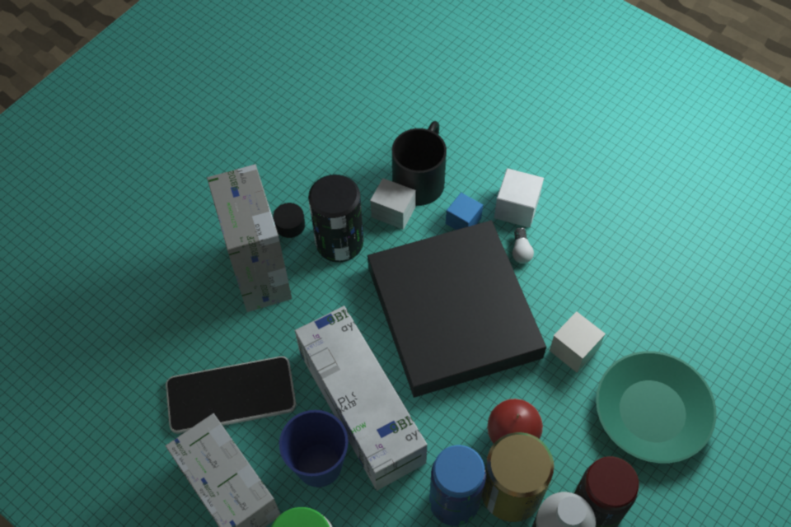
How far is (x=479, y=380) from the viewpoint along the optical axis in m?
1.24

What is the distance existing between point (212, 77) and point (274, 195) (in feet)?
0.79

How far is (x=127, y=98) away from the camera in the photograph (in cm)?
147.4

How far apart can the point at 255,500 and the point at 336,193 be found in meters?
0.39

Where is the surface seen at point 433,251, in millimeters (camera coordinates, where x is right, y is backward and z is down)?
(51, -1295, -16)

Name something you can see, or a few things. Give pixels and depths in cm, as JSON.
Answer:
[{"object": "block", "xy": [393, 203], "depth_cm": 132.5}, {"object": "bottle", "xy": [564, 512], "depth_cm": 102.7}]

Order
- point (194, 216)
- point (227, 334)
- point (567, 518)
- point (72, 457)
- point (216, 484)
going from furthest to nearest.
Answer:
point (194, 216)
point (227, 334)
point (72, 457)
point (216, 484)
point (567, 518)

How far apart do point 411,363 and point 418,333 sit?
42 mm

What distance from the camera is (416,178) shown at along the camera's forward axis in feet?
4.32

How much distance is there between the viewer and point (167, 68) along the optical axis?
1.50 metres

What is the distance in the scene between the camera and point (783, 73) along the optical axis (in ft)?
7.85

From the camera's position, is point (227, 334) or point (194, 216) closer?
point (227, 334)

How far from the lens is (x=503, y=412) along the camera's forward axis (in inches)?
45.72

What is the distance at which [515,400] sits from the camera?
1.18m

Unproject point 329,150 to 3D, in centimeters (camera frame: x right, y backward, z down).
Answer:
(-9.5, -142.3, -16.5)

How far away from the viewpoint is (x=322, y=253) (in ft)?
4.33

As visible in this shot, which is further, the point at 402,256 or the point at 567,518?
the point at 402,256

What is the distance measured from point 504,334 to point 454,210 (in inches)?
7.70
